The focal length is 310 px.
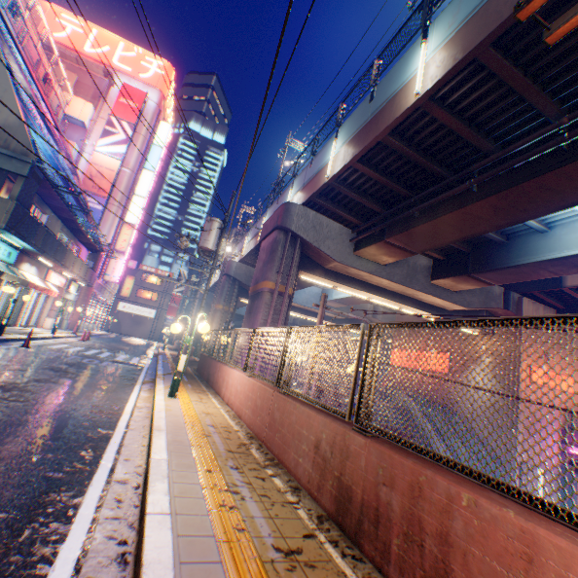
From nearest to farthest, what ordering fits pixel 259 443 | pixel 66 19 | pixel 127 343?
1. pixel 259 443
2. pixel 127 343
3. pixel 66 19

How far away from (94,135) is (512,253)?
130ft

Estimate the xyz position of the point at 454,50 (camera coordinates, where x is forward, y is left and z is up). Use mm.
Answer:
(7700, -4134, 5964)

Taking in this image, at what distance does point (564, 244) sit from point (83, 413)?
1680cm

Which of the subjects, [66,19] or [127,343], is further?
[66,19]

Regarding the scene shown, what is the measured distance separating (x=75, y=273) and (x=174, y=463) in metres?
23.1

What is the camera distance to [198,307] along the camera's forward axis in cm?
4853

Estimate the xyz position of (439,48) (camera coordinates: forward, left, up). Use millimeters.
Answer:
(8331, -4053, 6505)

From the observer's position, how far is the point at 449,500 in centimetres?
236

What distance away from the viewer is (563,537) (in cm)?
176

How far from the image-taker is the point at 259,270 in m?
17.0

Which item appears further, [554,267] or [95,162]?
[95,162]

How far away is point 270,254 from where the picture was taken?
51.6 feet

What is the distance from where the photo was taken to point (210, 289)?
1860 inches

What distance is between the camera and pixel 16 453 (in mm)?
3941

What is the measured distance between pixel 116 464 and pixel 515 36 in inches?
447

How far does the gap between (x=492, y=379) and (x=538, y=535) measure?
23445 millimetres

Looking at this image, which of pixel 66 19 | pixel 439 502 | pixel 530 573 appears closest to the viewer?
pixel 530 573

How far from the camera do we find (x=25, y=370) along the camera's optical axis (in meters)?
8.86

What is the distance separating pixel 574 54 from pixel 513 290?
59.5 ft

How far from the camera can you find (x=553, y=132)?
8410mm

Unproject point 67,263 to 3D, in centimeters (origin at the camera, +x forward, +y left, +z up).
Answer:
(2009, 1430, 169)

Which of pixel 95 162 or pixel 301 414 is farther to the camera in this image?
pixel 95 162
